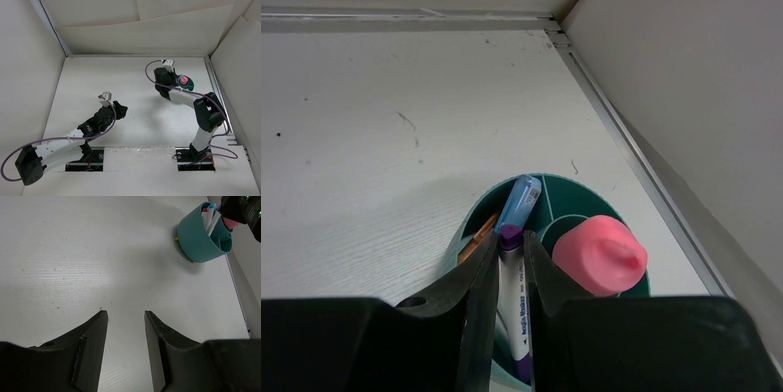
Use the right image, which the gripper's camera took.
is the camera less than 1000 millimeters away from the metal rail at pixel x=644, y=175 yes
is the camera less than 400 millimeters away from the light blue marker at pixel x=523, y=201 yes
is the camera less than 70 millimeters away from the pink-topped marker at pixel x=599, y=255 no
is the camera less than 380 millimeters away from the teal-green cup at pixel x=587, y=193 yes
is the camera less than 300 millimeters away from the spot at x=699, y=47 no
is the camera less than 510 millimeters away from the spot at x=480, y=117 yes
